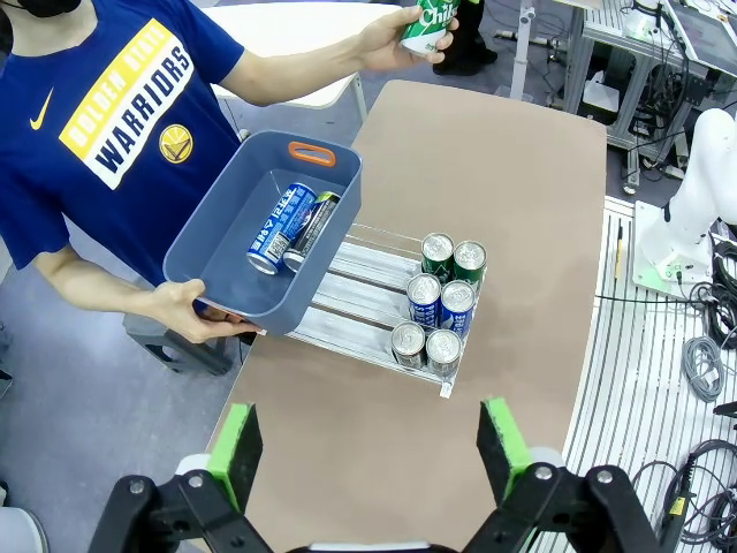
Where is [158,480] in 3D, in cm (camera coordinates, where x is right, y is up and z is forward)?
(-92.8, -88.0, 150.5)

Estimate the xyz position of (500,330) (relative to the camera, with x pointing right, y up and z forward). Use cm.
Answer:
(23.3, -9.0, 71.7)

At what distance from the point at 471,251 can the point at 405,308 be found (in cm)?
17.9

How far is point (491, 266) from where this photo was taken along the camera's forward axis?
77.1 cm

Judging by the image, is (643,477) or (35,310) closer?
(643,477)

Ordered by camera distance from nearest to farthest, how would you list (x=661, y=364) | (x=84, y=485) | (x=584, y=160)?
(x=661, y=364)
(x=584, y=160)
(x=84, y=485)

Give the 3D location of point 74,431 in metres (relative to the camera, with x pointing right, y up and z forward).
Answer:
(-1.514, -0.774, 1.639)

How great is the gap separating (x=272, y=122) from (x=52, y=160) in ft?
6.59

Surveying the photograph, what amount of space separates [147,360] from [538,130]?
1866mm

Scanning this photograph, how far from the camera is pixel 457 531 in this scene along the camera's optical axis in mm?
581

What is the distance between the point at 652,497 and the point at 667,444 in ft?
0.39

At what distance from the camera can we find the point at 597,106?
1.75 meters

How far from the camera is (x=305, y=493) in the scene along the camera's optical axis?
0.64m

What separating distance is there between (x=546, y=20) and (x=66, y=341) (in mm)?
3896

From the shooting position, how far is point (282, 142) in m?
0.61

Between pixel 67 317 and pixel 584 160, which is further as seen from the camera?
pixel 67 317

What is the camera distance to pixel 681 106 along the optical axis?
139.1cm

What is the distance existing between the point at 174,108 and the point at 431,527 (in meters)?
0.79

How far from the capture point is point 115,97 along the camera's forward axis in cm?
47.9

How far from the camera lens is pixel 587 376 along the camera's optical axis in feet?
2.56

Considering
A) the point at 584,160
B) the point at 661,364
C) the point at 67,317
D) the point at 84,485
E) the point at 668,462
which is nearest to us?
the point at 668,462

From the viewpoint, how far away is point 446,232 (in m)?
0.82

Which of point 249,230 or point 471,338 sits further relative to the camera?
point 471,338
